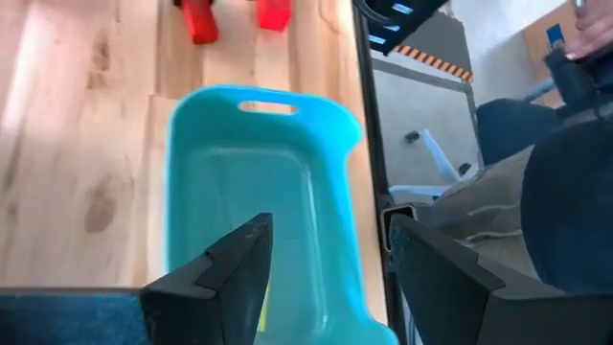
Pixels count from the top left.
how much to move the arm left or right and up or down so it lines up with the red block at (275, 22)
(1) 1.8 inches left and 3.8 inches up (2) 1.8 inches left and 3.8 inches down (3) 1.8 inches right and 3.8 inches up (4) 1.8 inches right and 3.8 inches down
(1) 1.8 inches left and 3.8 inches up
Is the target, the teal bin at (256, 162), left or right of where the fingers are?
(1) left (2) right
(1) left
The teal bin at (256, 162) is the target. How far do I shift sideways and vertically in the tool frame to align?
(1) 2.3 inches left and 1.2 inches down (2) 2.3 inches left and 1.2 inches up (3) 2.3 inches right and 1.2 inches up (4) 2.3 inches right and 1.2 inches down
(1) 2.3 inches left and 1.2 inches down
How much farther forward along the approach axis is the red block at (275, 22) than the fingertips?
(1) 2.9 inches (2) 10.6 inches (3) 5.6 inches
(2) 10.6 inches
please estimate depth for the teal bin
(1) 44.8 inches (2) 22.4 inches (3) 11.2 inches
(3) 11.2 inches
